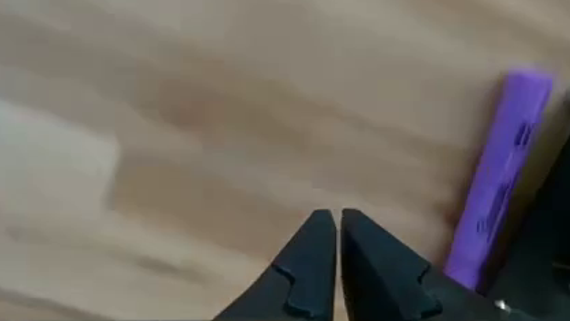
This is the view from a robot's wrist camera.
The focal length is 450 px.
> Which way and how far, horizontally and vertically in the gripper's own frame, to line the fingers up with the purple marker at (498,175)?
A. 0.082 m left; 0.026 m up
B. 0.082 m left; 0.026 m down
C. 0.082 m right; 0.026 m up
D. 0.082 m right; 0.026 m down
D.
